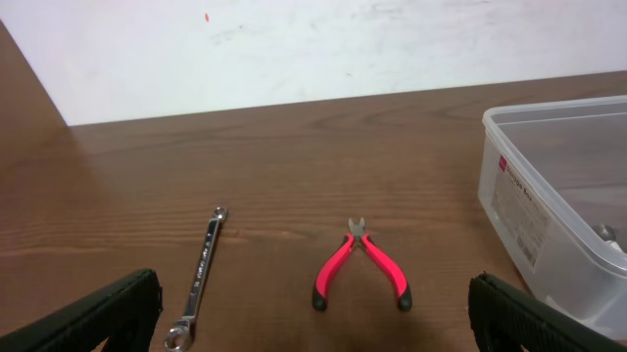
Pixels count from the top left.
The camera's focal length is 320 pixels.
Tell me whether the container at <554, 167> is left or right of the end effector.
Right
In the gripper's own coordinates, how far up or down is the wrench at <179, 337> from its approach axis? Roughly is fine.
6 in down
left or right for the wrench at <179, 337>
Left
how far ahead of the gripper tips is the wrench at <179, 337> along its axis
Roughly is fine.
Approximately 4 in
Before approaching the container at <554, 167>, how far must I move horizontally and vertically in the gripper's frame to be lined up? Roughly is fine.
10 in right; 3 in down
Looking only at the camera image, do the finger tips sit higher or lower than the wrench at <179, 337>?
Higher
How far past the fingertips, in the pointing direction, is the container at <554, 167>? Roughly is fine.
Approximately 9 in
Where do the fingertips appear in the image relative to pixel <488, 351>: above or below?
Above
